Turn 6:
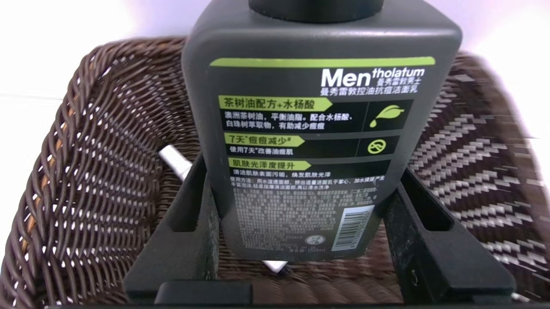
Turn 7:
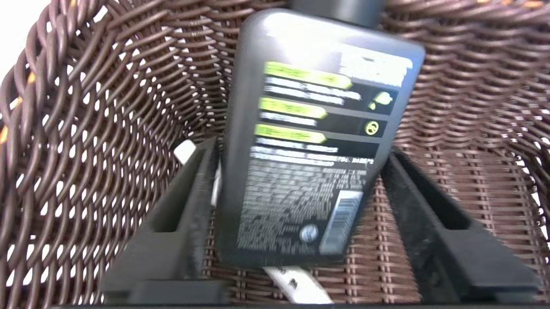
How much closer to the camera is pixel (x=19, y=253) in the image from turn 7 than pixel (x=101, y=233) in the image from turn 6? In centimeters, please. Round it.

9 centimetres

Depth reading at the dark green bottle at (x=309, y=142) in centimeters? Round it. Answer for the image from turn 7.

10 centimetres

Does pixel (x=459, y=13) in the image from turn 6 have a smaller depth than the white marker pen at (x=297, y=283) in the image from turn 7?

no

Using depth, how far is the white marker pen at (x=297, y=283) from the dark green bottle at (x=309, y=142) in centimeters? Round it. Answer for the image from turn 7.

8 centimetres

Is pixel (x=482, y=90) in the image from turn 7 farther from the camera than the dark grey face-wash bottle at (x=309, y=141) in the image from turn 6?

yes

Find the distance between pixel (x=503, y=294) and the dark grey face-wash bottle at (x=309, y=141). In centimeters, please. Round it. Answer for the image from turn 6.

6 centimetres

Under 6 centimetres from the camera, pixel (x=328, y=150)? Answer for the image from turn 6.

no

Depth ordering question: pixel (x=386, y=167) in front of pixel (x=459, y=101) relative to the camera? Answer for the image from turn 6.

yes

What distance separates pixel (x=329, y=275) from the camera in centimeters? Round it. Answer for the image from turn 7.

17 centimetres

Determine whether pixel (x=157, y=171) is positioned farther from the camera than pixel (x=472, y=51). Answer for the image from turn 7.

yes

